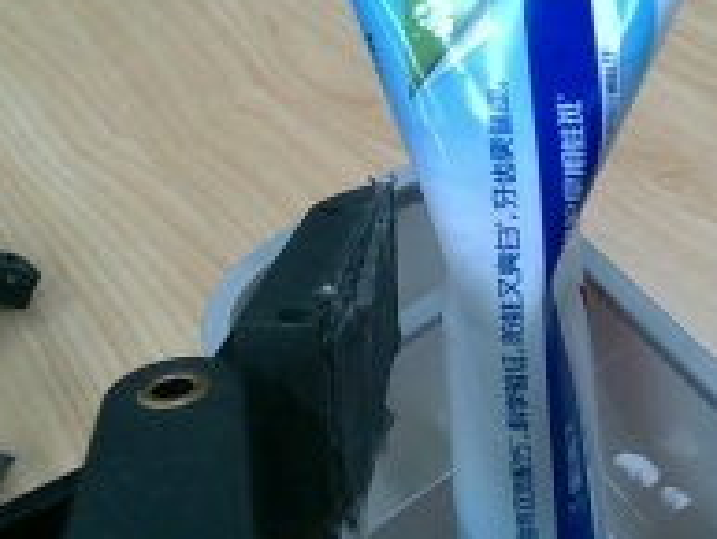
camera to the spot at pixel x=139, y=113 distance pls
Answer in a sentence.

In camera coordinates, the spot at pixel x=139, y=113 has a depth of 15.6 inches.

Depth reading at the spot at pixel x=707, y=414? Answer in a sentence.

The camera is separated from the spot at pixel x=707, y=414 by 5.8 inches.

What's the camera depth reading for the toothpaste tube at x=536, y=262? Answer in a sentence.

The estimated depth of the toothpaste tube at x=536, y=262 from the camera is 4.7 inches.

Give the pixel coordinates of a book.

This photo doesn't show any book.

